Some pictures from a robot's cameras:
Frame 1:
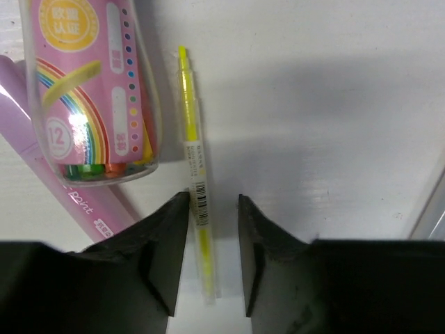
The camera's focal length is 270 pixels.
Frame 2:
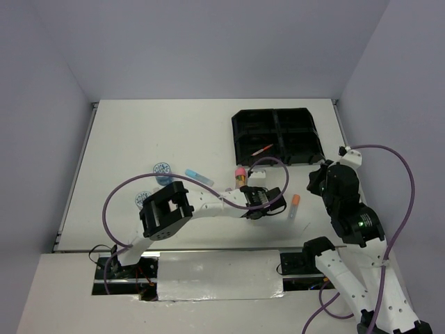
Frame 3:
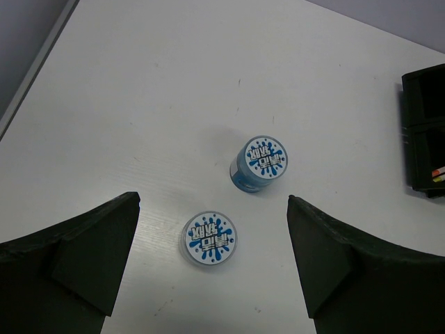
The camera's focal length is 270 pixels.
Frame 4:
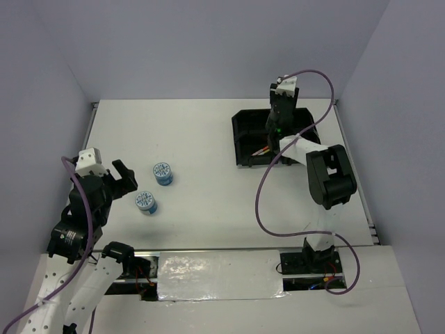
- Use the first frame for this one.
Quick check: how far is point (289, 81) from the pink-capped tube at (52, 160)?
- Approximately 0.111 m.
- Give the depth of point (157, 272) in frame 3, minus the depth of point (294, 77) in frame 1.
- 0.213 m.
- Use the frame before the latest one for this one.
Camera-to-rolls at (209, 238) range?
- Approximately 0.312 m.
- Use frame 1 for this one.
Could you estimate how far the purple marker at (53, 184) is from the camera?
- Approximately 0.128 m.
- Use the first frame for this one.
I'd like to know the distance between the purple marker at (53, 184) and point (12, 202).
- Approximately 0.034 m.
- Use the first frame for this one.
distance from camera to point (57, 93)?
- Approximately 0.092 m.
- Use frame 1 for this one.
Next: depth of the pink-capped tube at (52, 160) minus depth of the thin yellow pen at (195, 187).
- Approximately -0.048 m.
